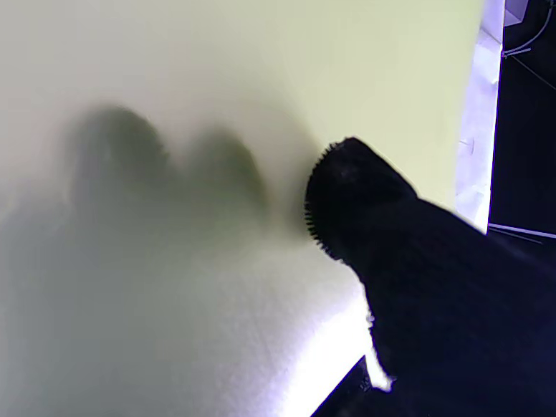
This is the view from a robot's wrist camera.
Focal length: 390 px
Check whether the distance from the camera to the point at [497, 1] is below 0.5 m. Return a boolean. false
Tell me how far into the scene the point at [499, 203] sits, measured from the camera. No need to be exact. approximately 2.1 m
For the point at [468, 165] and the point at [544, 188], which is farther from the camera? the point at [544, 188]
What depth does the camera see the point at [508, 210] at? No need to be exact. approximately 2.1 m
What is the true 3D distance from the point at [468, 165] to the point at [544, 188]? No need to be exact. approximately 1.5 m
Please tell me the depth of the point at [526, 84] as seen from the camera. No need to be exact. approximately 1.9 m
